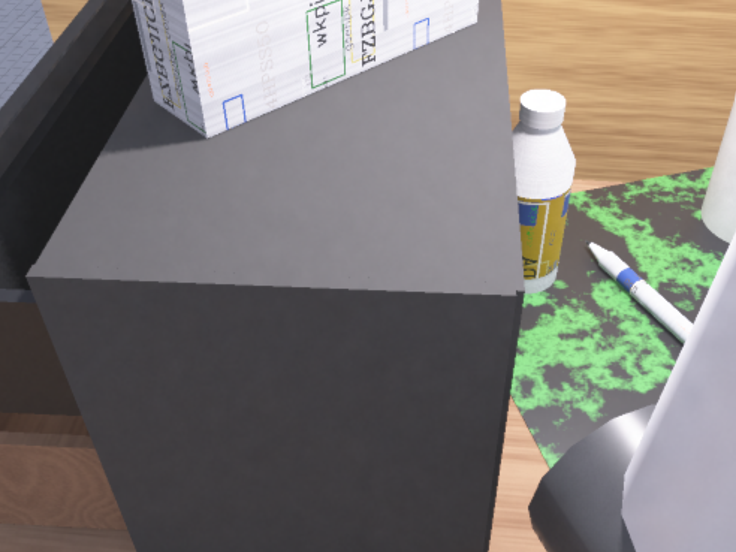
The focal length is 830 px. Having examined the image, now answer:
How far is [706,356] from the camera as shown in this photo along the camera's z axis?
10.02 inches

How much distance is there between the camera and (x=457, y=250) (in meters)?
0.342

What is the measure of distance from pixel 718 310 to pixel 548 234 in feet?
1.155

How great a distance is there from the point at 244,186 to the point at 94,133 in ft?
0.649

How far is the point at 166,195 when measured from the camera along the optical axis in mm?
376

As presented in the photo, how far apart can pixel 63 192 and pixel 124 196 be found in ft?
0.441

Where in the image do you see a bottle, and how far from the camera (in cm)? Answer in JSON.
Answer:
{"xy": [542, 184], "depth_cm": 56.5}

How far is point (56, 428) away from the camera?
1.753 feet

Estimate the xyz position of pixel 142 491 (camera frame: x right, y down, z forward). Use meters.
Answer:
(-0.116, 0.111, 0.430)

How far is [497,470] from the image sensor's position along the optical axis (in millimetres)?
400

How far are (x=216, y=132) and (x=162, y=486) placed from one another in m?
0.182

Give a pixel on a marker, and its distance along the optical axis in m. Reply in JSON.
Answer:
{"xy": [642, 292], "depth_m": 0.612}

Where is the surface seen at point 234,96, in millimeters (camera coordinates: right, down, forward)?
(-65, -87, 408)

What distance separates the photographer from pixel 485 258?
338 mm

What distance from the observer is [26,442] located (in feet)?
1.426

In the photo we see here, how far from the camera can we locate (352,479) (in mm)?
408
